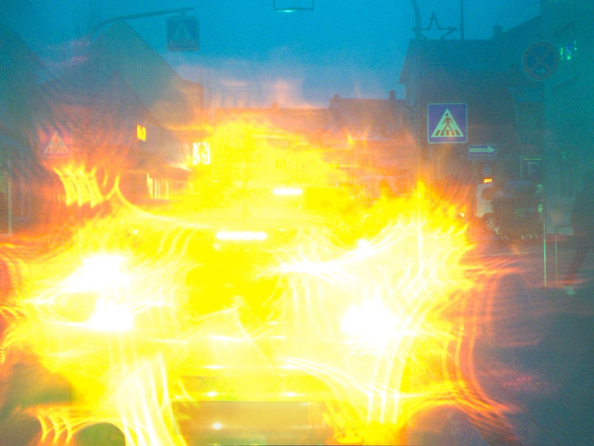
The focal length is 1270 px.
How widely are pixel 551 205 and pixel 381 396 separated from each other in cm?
3124

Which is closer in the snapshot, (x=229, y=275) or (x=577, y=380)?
(x=229, y=275)

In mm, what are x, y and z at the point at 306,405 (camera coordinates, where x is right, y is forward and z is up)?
(42, 5927, -842)

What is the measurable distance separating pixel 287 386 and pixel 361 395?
1.16ft

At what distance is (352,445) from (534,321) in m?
8.97

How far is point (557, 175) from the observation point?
101 ft

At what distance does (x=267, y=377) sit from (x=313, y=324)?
0.33 m

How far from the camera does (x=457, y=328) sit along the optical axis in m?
14.5

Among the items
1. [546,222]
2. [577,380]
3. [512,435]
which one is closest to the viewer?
[512,435]

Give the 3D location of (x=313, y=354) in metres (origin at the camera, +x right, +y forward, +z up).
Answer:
(0.08, 5.99, -0.61)

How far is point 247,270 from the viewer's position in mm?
6149

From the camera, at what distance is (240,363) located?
597cm

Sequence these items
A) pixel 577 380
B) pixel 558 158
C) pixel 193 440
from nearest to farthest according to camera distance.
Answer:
pixel 193 440, pixel 577 380, pixel 558 158

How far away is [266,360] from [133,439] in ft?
2.34

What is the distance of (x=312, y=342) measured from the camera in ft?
19.7

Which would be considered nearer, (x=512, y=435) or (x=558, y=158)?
(x=512, y=435)

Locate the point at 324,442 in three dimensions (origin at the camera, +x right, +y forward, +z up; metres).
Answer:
(0.13, 5.96, -1.02)

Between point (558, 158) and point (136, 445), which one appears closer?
point (136, 445)

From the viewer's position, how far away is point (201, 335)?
598 cm

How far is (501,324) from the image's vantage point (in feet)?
46.5

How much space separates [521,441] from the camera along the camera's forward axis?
780 cm

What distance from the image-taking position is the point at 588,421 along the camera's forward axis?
8.34 m

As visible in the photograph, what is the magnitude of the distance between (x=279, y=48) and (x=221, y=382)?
160 cm
